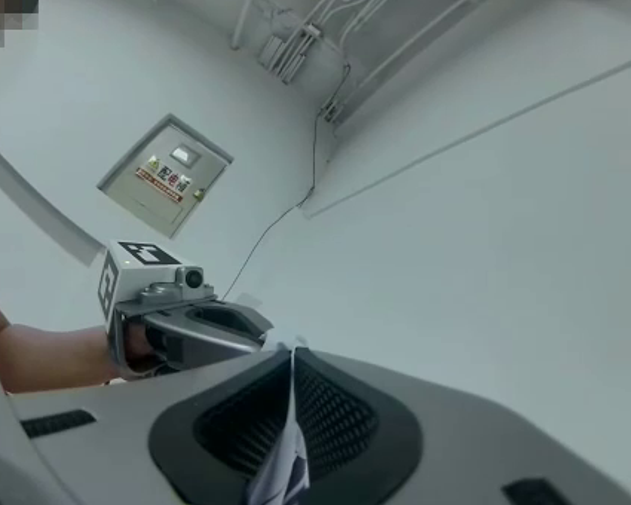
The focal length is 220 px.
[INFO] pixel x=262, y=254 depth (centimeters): 114.2
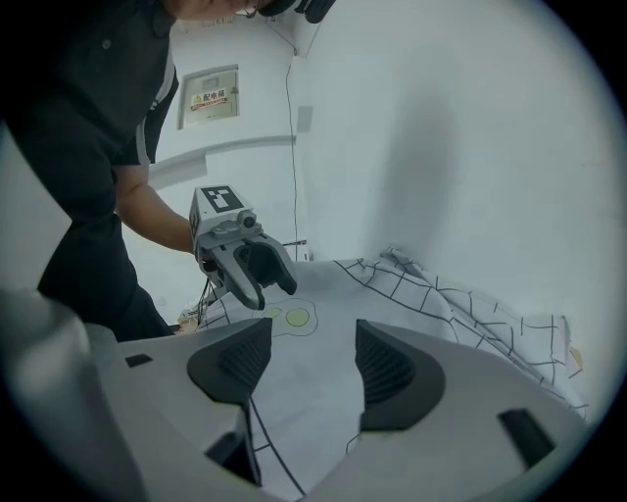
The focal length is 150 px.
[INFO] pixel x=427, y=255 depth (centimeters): 36.5
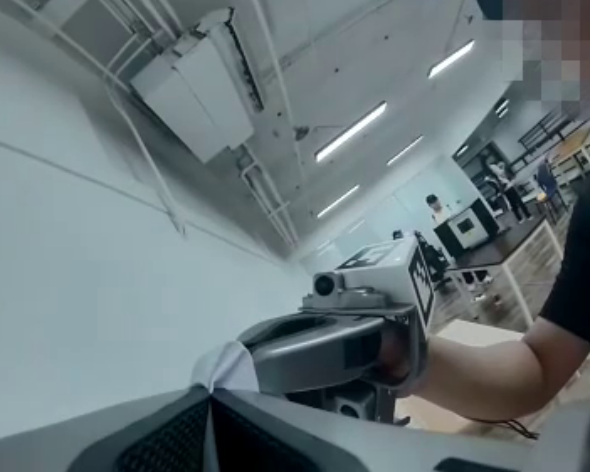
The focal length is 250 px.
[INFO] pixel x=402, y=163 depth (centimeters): 731.4
